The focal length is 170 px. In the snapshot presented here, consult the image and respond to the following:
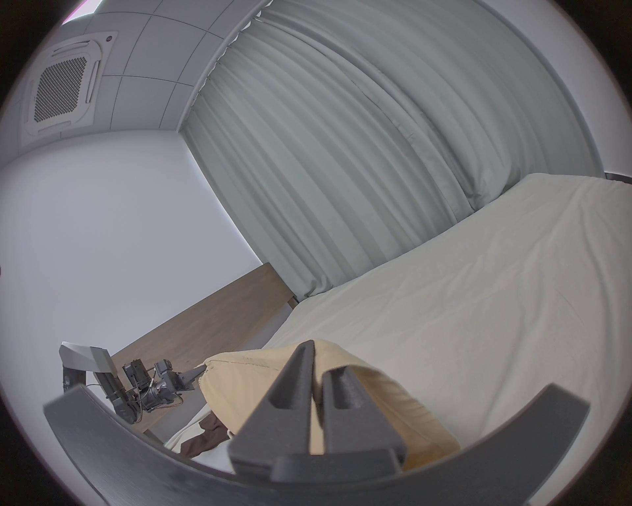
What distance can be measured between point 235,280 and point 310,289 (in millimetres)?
627

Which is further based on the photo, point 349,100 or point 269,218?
point 269,218

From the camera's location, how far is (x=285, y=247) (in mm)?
1393

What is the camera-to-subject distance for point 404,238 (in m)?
1.01

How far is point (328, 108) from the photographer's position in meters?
0.91

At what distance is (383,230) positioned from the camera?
105.6 cm

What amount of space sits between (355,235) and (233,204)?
110.8 cm

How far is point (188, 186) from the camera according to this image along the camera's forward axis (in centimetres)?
137.8

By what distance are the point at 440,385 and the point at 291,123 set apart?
1458 millimetres

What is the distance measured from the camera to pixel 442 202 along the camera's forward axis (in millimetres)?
844

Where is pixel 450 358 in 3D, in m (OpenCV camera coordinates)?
(0.282, 0.219, 0.264)

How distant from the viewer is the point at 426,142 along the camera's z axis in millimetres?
715

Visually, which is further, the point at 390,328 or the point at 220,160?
the point at 220,160

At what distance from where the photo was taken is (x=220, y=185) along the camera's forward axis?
144.2 centimetres

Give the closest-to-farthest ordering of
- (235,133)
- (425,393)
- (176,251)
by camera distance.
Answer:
1. (425,393)
2. (176,251)
3. (235,133)

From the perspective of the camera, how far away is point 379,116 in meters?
0.81

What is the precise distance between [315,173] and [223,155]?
0.95 meters

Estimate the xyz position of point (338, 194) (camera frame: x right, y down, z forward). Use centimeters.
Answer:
(15.1, -38.7, 108.5)

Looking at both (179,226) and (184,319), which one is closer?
(184,319)

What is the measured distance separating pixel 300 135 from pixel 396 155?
0.64 metres

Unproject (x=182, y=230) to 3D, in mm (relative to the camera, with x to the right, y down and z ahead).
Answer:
(-1093, -192, 1181)

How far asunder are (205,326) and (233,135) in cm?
153.6

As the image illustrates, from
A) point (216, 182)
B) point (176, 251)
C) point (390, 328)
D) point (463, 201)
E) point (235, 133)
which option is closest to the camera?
point (390, 328)
